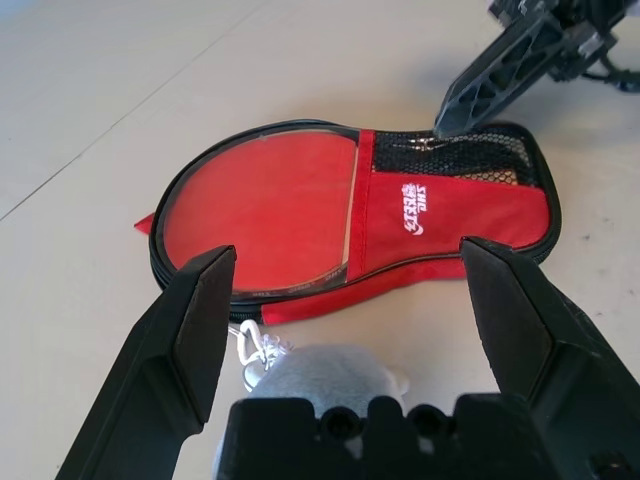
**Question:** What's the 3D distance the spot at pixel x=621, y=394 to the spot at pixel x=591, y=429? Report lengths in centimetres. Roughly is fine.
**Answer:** 1 cm

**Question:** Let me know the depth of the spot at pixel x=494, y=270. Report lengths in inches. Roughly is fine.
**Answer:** 4 in

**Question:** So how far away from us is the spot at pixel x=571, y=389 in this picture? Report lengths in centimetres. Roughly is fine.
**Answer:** 7 cm

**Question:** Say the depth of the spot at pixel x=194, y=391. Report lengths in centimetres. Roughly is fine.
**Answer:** 9 cm

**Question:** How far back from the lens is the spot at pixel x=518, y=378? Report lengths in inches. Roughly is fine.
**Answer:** 3 in

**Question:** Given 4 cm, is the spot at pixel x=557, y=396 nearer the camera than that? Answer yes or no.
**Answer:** no

